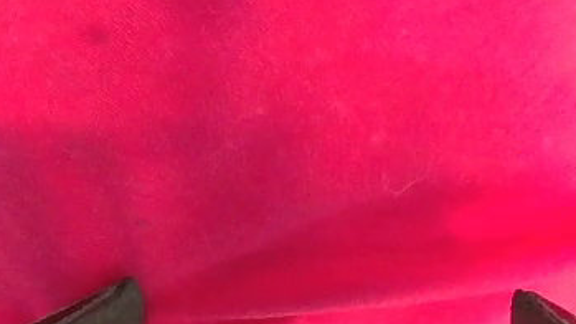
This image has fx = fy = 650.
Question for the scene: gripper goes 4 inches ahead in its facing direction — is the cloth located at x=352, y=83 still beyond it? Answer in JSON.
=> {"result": false}
